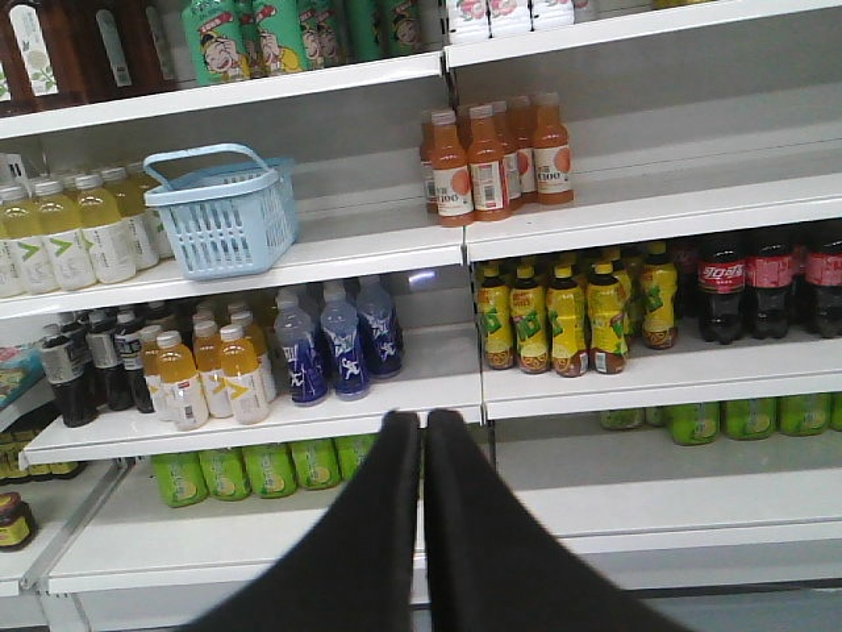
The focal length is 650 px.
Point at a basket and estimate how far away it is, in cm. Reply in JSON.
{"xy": [229, 217], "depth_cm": 92.5}
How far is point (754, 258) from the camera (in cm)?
116.2
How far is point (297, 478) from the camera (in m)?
1.414
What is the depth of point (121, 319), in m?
1.316
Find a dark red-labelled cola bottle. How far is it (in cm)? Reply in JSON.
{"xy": [720, 249], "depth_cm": 117.5}
